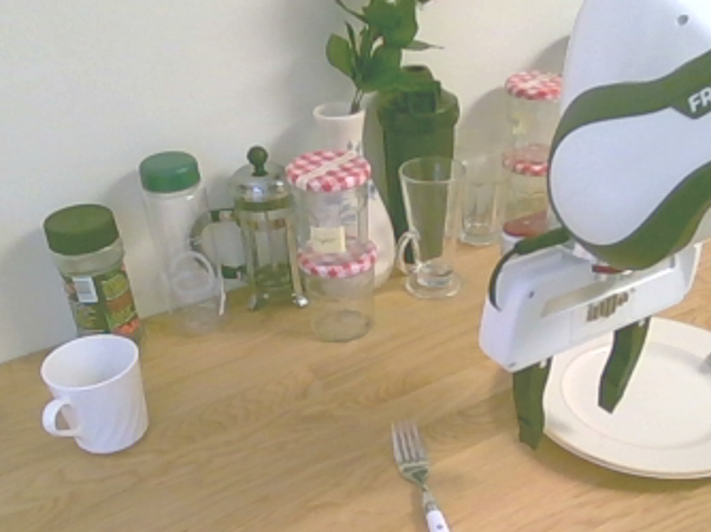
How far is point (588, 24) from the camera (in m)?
0.51
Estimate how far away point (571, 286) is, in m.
0.59
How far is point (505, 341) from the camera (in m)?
0.59
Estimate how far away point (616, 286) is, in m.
0.63
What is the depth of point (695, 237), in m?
0.44
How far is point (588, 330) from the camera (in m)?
0.63
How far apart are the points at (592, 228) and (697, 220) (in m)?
0.05
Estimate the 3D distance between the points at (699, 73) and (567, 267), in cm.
21.1
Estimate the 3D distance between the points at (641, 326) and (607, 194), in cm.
27.4
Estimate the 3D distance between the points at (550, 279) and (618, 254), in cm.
13.3
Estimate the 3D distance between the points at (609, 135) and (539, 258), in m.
0.17
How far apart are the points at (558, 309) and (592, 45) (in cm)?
17.8
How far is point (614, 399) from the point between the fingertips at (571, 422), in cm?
4.3
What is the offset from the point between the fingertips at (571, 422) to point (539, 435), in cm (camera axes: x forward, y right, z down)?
-3.5, -3.3, 0.9
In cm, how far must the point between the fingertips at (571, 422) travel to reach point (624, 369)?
6.4
